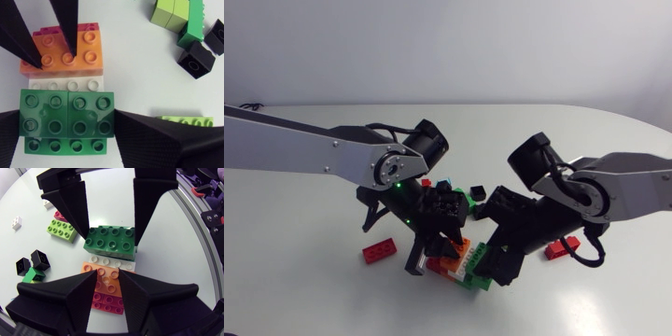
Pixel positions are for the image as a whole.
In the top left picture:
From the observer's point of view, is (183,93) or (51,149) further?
(183,93)

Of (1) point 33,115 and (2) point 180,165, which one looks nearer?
(2) point 180,165

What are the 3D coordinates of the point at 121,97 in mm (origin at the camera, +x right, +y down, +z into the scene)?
(10, 14, 173)

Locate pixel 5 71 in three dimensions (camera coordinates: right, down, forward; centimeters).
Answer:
(-12.2, -1.4, 16.9)

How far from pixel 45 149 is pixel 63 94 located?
0.045m

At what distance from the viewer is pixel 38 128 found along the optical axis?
10.6 centimetres

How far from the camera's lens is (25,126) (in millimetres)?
105

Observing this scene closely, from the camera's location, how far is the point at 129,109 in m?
0.171

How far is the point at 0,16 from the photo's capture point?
72 millimetres

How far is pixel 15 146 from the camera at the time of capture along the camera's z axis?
9.5cm

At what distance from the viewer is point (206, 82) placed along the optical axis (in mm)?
183

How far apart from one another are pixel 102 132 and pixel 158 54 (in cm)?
11.1

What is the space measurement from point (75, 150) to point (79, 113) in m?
0.029

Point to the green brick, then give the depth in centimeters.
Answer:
(63, 106), 11.4 centimeters

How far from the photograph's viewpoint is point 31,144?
4.48 inches

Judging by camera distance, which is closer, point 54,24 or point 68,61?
point 68,61

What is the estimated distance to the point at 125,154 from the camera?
10.1 centimetres

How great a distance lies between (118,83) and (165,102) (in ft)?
0.177
